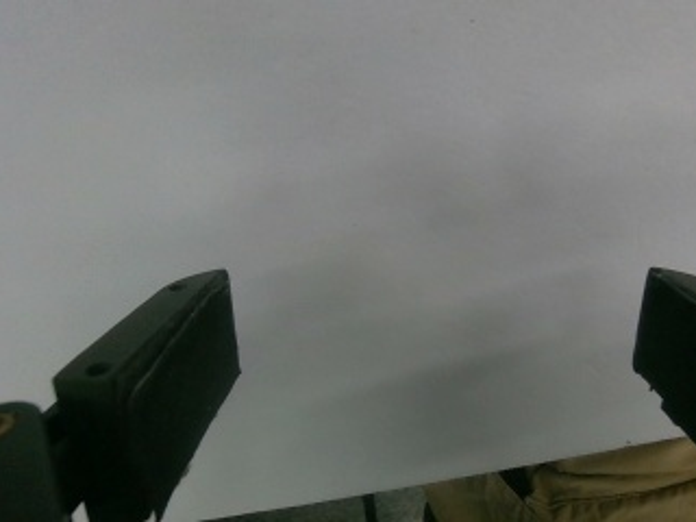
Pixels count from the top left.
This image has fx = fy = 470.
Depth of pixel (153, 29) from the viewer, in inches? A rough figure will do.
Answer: I'd estimate 5 in.
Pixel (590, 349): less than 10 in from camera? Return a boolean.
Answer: True
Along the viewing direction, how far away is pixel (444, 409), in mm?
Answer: Depth: 167 mm.
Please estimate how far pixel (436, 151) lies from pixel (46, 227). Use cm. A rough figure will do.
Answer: That's roughly 12 cm.
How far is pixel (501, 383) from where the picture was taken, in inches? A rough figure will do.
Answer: I'd estimate 6 in.
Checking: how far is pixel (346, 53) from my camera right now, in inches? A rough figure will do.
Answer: Somewhere near 5 in.
